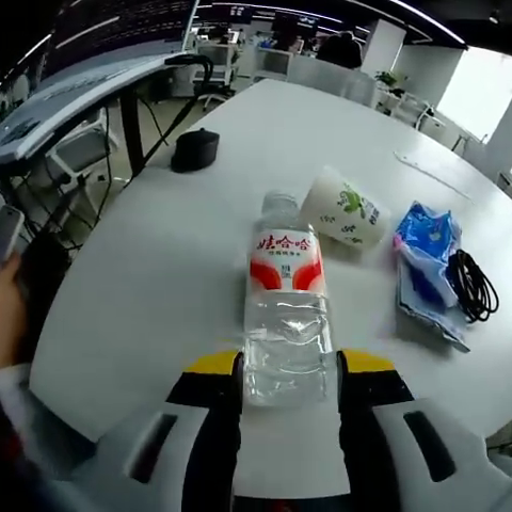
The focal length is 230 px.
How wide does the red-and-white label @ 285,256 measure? 4.5cm, roughly.
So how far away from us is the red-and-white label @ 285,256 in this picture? 14.1cm from the camera.
